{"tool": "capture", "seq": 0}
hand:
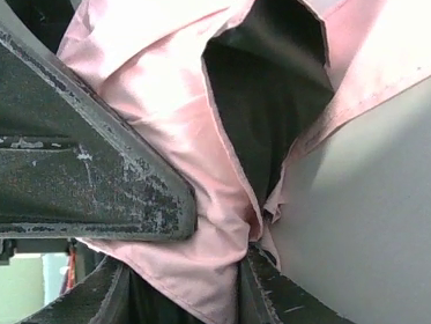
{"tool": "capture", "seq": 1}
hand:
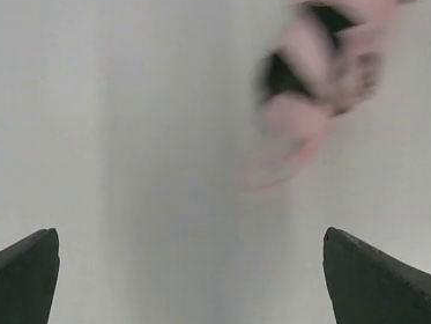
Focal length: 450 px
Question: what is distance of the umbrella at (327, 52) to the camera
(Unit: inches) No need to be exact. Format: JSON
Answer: {"estimate_in": 14}

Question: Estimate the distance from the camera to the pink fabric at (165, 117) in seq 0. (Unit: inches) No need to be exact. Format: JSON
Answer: {"estimate_in": 5}

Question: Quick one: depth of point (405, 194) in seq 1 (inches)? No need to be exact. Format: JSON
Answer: {"estimate_in": 14}

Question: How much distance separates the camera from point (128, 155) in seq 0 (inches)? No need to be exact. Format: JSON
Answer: {"estimate_in": 4}

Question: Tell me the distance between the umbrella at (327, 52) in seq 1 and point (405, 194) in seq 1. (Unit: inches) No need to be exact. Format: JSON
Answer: {"estimate_in": 5}

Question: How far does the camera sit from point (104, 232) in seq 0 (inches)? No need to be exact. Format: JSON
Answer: {"estimate_in": 4}

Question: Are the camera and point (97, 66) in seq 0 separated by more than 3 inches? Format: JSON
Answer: {"estimate": true}

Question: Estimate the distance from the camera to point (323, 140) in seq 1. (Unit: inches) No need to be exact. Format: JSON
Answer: {"estimate_in": 15}

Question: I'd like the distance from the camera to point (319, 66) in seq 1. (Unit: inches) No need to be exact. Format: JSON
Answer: {"estimate_in": 14}

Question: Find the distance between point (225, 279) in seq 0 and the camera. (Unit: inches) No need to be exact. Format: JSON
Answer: {"estimate_in": 5}

